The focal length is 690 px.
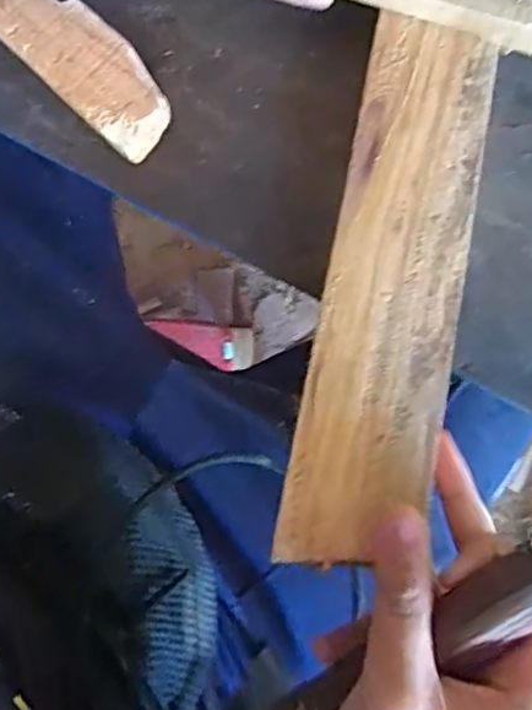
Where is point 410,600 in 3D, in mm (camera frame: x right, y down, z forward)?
(53, 85, 273)

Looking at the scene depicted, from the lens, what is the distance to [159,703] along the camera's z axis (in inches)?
14.70

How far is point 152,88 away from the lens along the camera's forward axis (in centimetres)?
32.3

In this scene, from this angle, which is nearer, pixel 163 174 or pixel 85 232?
pixel 163 174

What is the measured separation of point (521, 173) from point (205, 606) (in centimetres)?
28.4

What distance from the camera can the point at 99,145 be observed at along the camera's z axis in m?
0.34

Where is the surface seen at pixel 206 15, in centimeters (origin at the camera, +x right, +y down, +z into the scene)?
(-3.2, -18.3, 34.2)

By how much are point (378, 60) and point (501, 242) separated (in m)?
0.11

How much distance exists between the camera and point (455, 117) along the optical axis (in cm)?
30.1

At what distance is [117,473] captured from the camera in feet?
1.31

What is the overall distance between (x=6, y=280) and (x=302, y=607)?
299 mm

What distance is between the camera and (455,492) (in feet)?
1.01

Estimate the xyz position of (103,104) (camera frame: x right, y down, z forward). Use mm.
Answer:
(-79, -122, 320)

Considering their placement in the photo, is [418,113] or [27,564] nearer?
[418,113]

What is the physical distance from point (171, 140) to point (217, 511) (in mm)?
246

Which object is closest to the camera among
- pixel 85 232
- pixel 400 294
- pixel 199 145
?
pixel 400 294

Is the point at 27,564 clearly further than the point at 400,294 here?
Yes

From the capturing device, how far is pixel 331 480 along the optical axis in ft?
0.97

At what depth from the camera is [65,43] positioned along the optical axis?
12.72 inches

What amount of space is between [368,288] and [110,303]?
0.27m

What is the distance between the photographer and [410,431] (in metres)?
0.30

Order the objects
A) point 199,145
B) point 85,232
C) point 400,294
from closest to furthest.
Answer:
point 400,294, point 199,145, point 85,232

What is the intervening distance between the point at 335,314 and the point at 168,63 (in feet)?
0.53
